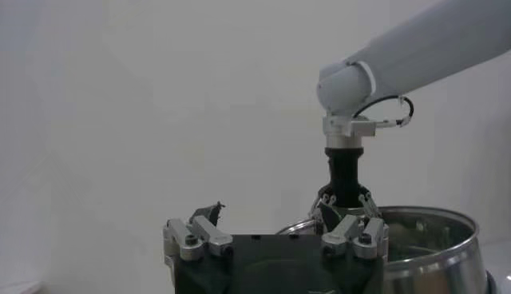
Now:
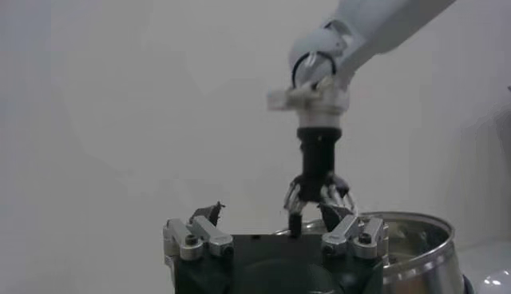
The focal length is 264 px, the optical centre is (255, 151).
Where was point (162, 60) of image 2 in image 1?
[185, 55]
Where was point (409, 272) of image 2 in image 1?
[431, 266]
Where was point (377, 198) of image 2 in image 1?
[397, 192]
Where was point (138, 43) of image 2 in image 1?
[162, 39]
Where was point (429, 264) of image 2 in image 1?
[453, 259]
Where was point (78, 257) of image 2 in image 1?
[109, 243]
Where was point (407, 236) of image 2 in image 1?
[429, 230]
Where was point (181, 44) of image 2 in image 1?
[203, 39]
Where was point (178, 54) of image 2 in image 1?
[200, 50]
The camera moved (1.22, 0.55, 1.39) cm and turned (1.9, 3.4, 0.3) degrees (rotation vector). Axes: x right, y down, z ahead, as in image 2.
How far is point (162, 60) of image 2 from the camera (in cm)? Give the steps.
Match in image 1: (185, 55)
Lens distortion: small
Without the rotation = (185, 55) rotated by (-1.9, -3.4, -0.3) degrees = (168, 64)
Parallax in x = 168 - 162 = 6 px, too small to triangulate
Depth ≈ 64.1 cm
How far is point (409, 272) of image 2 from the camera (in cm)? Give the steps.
Match in image 1: (431, 266)
Lens distortion: small
Without the rotation = (431, 266) rotated by (-1.9, -3.4, -0.3) degrees = (412, 271)
Parallax in x = 412 - 409 = 3 px, too small to triangulate
Depth ≈ 24.3 cm
